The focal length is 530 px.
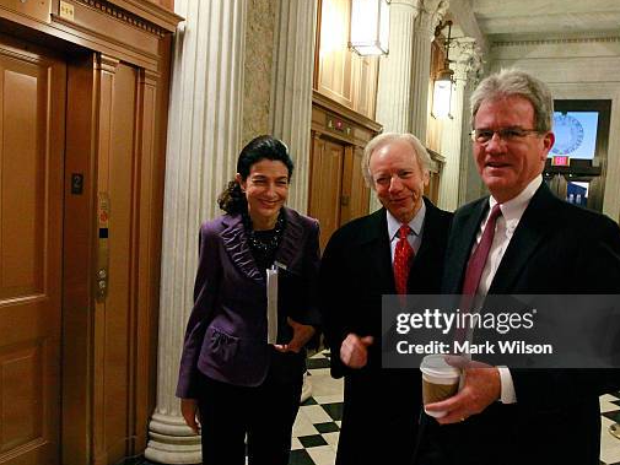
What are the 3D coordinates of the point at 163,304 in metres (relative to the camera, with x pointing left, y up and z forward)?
(0.91, -0.45, 3.27)

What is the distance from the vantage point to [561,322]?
4.11 feet

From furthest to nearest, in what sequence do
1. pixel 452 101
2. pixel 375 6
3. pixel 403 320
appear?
pixel 452 101 → pixel 375 6 → pixel 403 320

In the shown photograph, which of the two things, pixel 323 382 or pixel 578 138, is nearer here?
pixel 323 382

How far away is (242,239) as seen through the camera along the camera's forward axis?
6.81 feet

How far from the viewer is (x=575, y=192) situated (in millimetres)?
15023

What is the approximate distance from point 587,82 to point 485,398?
51.7 ft

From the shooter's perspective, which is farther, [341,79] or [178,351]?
[341,79]

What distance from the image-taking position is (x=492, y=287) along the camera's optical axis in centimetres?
134

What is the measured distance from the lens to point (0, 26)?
7.90 feet

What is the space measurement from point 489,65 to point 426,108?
7.89 metres

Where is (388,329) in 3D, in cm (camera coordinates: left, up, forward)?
(-28, -35, 187)

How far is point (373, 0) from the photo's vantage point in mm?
5019

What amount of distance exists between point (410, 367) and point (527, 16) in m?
13.1

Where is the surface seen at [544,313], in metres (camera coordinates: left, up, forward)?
(-0.57, -0.20, 1.27)

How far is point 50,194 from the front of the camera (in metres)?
2.78

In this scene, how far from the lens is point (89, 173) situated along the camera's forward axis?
2.78 meters

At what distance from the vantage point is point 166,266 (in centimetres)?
325

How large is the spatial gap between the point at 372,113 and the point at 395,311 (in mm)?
5692

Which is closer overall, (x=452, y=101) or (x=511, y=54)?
(x=452, y=101)

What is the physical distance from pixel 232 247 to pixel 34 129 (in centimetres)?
137

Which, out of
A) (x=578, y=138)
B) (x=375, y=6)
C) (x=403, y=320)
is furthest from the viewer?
(x=578, y=138)

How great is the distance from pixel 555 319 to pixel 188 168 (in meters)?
2.41
